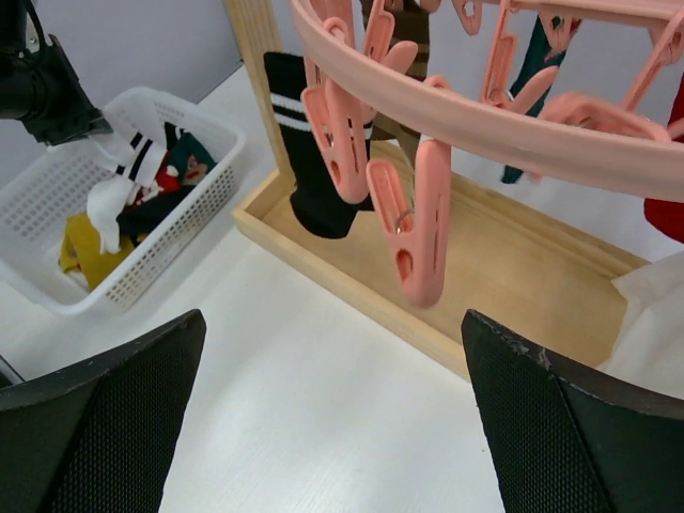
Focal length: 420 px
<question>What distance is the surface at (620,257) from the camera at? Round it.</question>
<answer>0.51 metres</answer>
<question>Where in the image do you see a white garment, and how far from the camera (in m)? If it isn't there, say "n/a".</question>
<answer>(651,321), 0.42 metres</answer>
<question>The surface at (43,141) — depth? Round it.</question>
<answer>0.47 metres</answer>
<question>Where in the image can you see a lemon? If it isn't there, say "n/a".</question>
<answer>n/a</answer>
